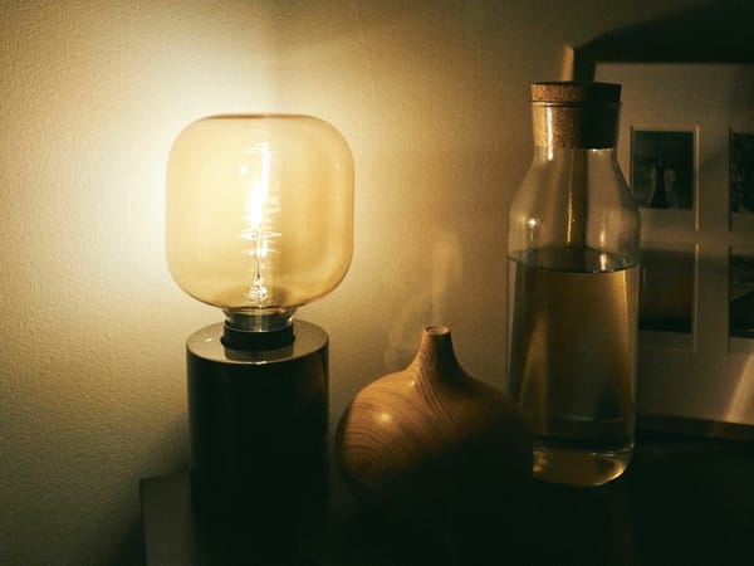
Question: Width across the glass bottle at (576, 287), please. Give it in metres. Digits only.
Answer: 0.093

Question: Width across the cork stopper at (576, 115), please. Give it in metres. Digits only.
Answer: 0.060

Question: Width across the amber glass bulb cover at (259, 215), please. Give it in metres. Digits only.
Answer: 0.134

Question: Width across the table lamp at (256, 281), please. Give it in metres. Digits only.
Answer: 0.110

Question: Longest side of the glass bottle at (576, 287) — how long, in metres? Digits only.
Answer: 0.289

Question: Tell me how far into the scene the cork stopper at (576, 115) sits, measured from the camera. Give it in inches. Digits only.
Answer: 37.2

